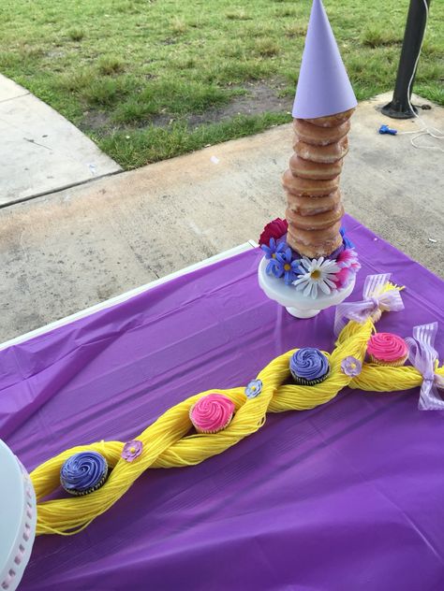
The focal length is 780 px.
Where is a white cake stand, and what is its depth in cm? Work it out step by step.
Location: (296, 296)
Opposite edges: (259, 284), (339, 303)
Size in the image = sqrt((339 - 259)^2 + (303 - 284)^2) = 82 px
Actual size ≈ 14.5 cm
Distance from the camera = focal length * actual size / size in the image = 780 * 14.5 / 82 = 137.9 cm
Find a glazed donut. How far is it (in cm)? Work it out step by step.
Location: (319, 132)
Opposite edges: (295, 131), (347, 133)
Size in the image = sqrt((347 - 295)^2 + (133 - 131)^2) = 52 px
Actual size ≈ 8.3 cm
Distance from the camera = focal length * actual size / size in the image = 780 * 8.3 / 52 = 124.5 cm
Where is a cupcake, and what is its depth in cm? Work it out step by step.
Location: (83, 472)
Opposite edges: (62, 485), (105, 460)
Size in the image = sqrt((105 - 62)^2 + (485 - 460)^2) = 50 px
Actual size ≈ 7.6 cm
Distance from the camera = focal length * actual size / size in the image = 780 * 7.6 / 50 = 118.6 cm
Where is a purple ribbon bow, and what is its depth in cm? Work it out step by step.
Location: (368, 302)
Opposite edges: (334, 323), (396, 289)
Size in the image = sqrt((396 - 334)^2 + (323 - 289)^2) = 71 px
Actual size ≈ 13.3 cm
Distance from the camera = focal length * actual size / size in the image = 780 * 13.3 / 71 = 146.1 cm
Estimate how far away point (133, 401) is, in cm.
137.4
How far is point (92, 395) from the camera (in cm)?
139.2
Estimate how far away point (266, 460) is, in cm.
125.9
